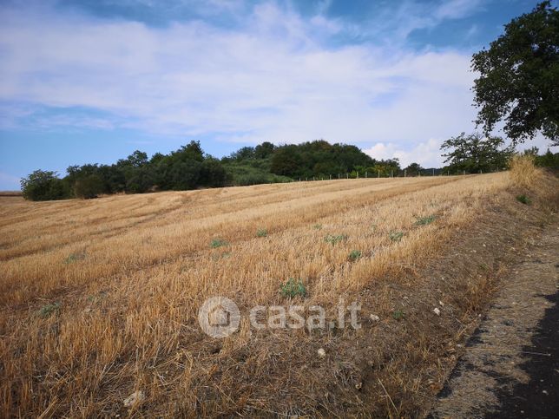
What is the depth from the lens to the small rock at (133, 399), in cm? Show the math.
Edge pixels: (123, 405), (144, 392)
Physical size across the view ≈ 24.1 cm
Apparent size = √((144 - 123)² + (405 - 392)²) = 25 px
Focal length ≈ 300 px
Distance from the camera = focal length × physical size / apparent size = 300 × 24.1 / 25 = 289.2 cm
